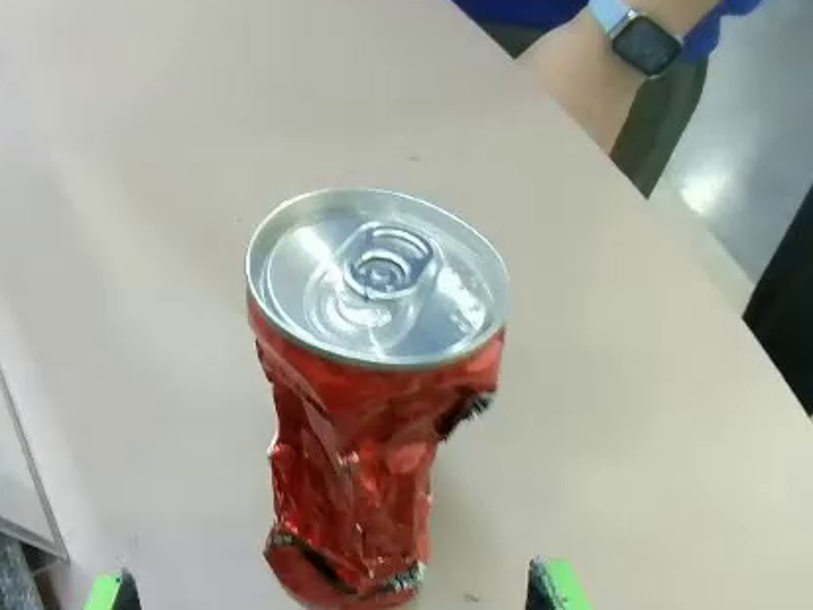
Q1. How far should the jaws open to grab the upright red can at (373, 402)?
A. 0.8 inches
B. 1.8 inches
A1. B.

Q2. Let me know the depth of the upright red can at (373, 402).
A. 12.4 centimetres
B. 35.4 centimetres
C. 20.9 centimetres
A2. A.

